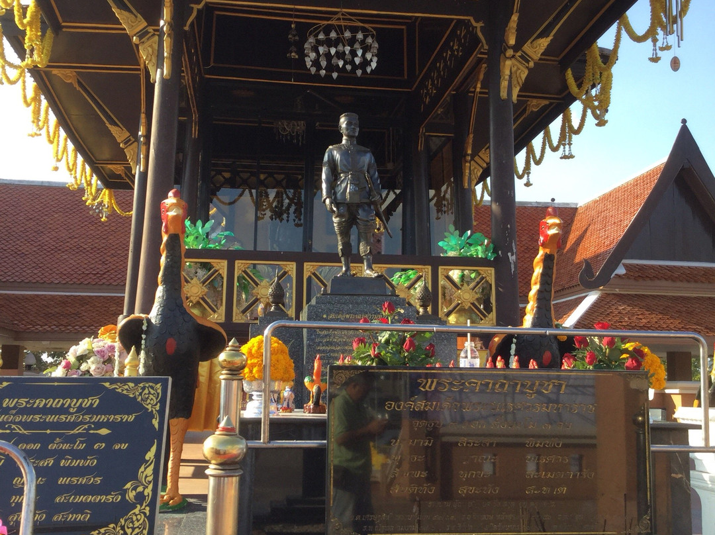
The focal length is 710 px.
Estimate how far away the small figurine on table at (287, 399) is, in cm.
604.7
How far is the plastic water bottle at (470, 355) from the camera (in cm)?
683.2
